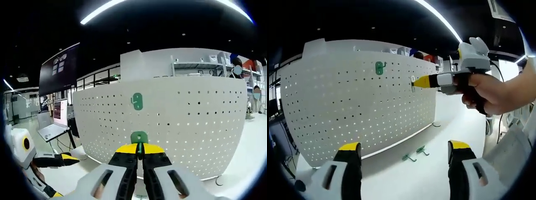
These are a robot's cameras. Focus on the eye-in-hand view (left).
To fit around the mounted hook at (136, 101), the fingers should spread 1.2 in.
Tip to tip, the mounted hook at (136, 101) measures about 1.8 in.
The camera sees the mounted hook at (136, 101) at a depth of 9.2 in.
